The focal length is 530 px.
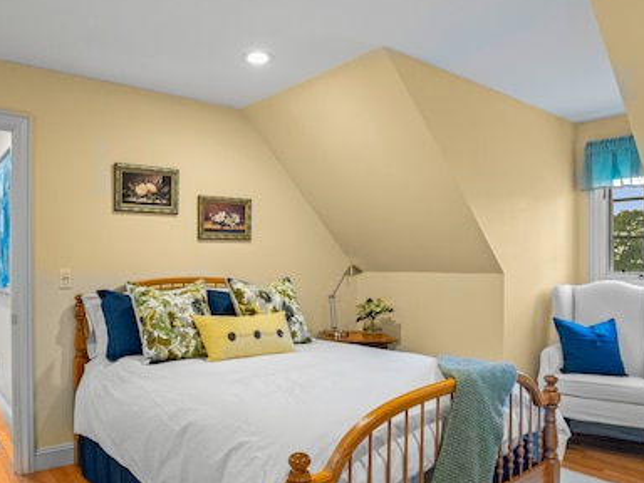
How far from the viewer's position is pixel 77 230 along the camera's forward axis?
3267 mm

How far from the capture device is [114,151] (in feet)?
11.3

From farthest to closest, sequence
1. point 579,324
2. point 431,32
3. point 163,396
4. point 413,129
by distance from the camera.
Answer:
point 579,324 → point 413,129 → point 431,32 → point 163,396

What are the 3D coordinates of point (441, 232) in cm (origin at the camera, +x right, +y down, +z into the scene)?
(87, -6, 399)

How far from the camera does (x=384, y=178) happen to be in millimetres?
3892

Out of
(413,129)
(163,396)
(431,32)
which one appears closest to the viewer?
(163,396)

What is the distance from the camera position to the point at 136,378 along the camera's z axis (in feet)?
8.49

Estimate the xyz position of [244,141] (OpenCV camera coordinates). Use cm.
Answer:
(-61, -77, 415)

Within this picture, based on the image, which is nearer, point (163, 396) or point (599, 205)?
point (163, 396)

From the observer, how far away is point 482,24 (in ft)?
8.99

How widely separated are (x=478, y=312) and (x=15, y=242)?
3.23 m

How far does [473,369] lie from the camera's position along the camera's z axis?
6.95 feet

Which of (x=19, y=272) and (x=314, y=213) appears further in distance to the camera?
(x=314, y=213)

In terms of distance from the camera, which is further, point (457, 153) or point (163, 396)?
point (457, 153)

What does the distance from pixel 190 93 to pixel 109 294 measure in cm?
151

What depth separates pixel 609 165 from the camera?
14.4ft

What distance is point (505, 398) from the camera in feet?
7.21

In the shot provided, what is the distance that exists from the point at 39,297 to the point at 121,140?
114 cm

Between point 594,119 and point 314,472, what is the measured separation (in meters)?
4.05

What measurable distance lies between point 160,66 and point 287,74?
30.8 inches

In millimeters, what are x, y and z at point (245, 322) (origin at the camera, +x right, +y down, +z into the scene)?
(-451, 478, 3078)

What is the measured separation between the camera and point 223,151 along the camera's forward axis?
4.01m

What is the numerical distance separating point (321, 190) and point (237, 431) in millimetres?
2798
